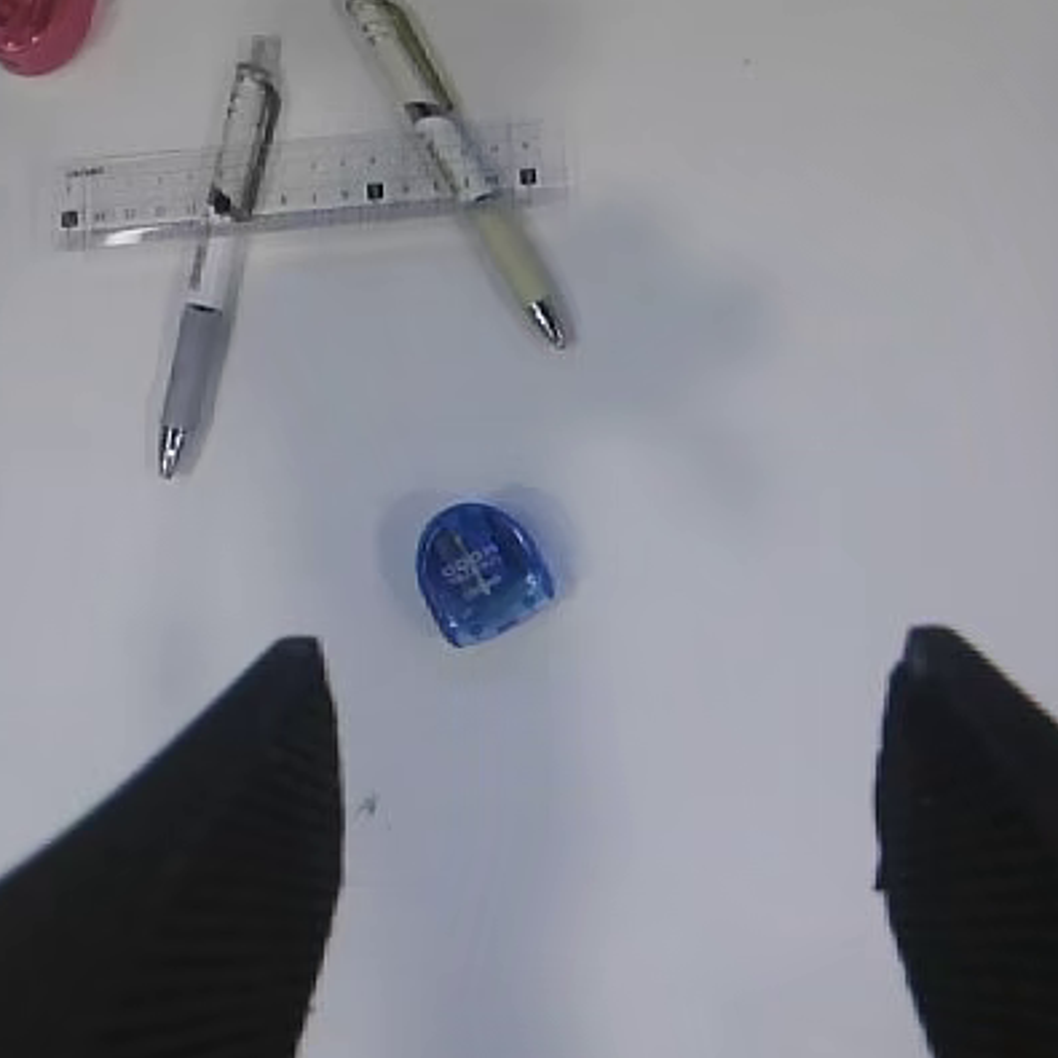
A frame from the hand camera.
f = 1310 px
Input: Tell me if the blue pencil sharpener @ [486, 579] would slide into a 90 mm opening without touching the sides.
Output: Yes
